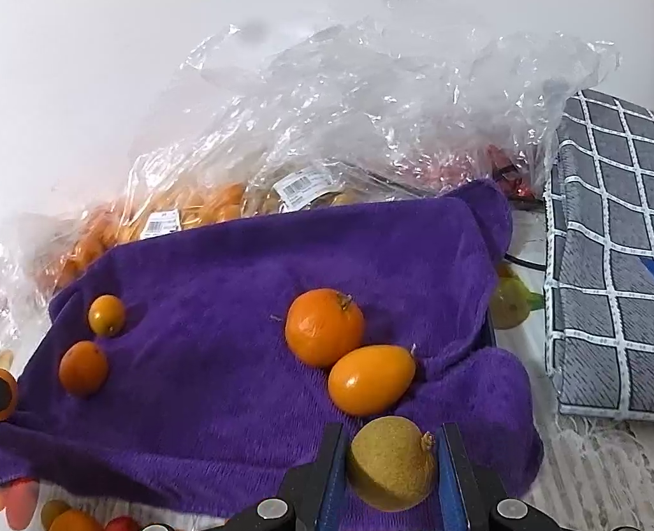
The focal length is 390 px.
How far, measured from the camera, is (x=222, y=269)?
0.321 m

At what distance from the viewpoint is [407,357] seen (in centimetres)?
17.5

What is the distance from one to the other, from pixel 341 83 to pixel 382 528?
0.346m

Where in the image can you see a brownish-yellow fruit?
(392, 463)

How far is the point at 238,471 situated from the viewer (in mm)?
137

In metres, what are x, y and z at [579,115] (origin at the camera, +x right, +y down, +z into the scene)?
(0.206, -0.141, 0.271)

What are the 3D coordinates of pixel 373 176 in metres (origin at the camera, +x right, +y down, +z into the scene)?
(0.037, -0.075, 0.322)

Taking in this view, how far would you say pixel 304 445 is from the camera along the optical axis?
0.176m

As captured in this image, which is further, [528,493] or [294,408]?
[294,408]

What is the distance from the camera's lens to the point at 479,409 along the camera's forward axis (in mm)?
146

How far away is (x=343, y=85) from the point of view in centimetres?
34.0

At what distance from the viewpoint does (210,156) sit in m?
0.401

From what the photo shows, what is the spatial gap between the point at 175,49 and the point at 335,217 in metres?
0.307

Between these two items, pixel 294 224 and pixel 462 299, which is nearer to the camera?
pixel 462 299

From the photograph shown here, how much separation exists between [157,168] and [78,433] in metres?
0.294

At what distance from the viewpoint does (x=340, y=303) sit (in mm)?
201

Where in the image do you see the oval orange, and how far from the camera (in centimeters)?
(372, 379), 17.1 centimeters

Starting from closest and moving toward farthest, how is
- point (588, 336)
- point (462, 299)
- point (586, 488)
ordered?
point (586, 488) → point (588, 336) → point (462, 299)

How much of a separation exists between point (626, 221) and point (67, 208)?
0.661m
